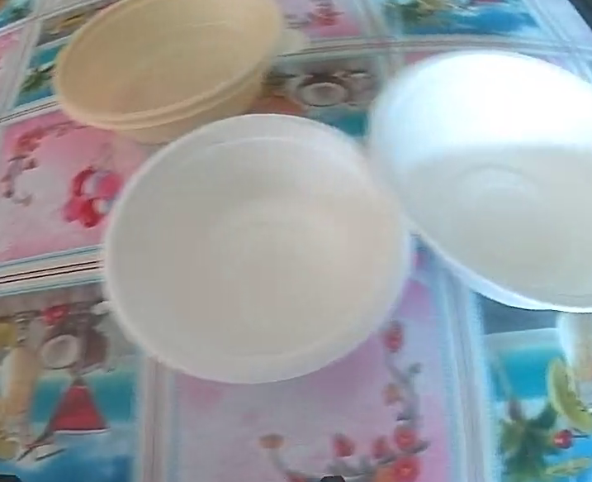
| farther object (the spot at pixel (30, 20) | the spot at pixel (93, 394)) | spot at pixel (30, 20) |
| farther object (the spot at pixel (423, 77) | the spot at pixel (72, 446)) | spot at pixel (423, 77) |
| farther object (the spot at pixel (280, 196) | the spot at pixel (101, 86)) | spot at pixel (101, 86) |
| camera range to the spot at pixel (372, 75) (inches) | 12.3 |
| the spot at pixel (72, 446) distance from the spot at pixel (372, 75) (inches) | 10.9 |
